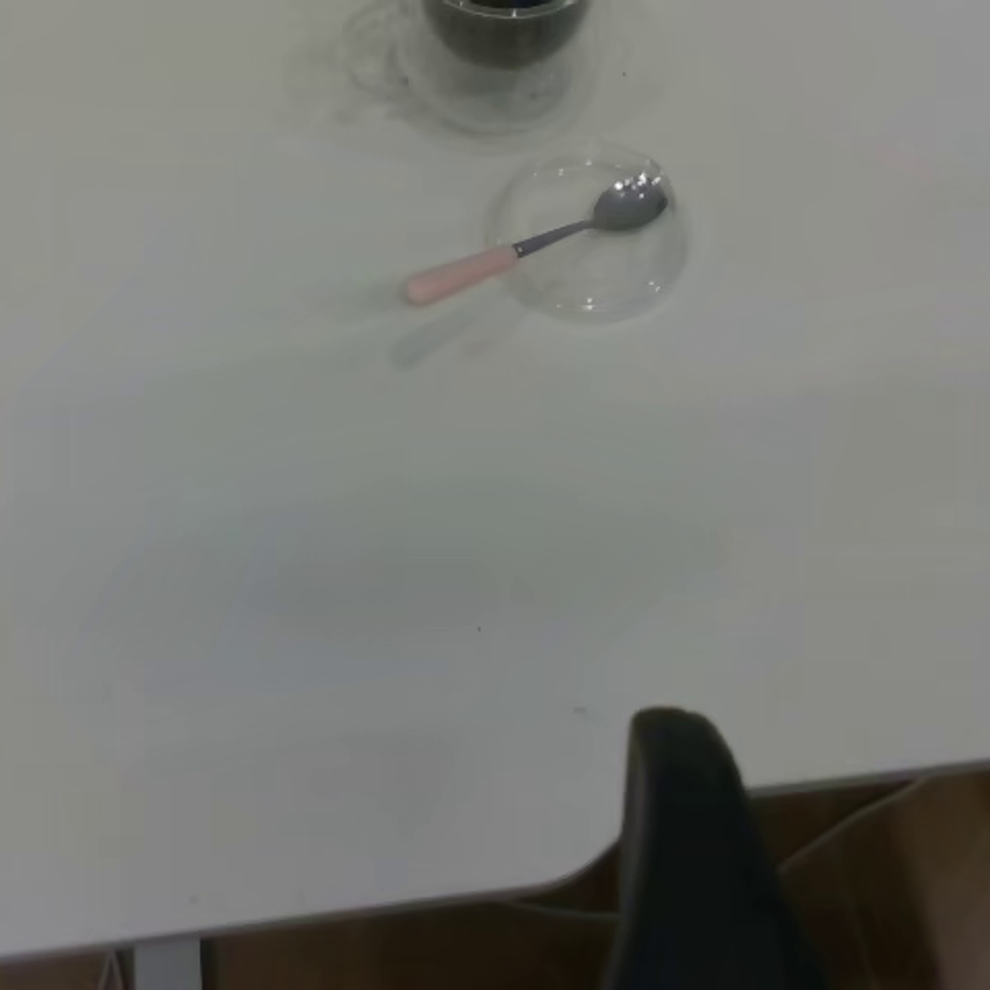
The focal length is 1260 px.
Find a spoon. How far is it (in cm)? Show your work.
Position in the image: (636, 201)
Endpoints: (403, 287), (664, 192)
Span in the image = sqrt((664 - 403)^2 + (287 - 192)^2) = 278 px
Actual span: about 12.6 cm
Depth = focal length * actual span / span in the image = 1260 * 12.6 / 278 = 57.1 cm
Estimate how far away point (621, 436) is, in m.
0.525
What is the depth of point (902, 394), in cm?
53.1
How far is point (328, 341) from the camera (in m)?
0.546
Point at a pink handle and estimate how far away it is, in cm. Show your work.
Position in the image: (446, 279)
Endpoints: (404, 296), (513, 253)
Span in the image = sqrt((513 - 404)^2 + (296 - 253)^2) = 117 px
Actual span: about 5.3 cm
Depth = focal length * actual span / span in the image = 1260 * 5.3 / 117 = 57.1 cm
